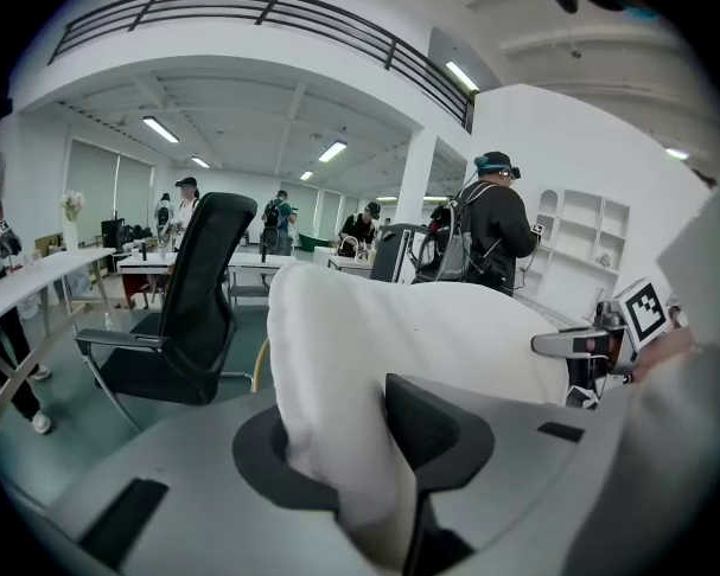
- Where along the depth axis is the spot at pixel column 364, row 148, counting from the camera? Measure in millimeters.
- 3016 mm.
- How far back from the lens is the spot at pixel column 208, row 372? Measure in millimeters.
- 410 mm.
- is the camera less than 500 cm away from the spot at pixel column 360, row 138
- Yes.
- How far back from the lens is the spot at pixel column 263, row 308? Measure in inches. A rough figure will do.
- 70 in.
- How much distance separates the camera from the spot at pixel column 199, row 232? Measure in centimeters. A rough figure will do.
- 27 cm.
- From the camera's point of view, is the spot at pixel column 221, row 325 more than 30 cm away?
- Yes.
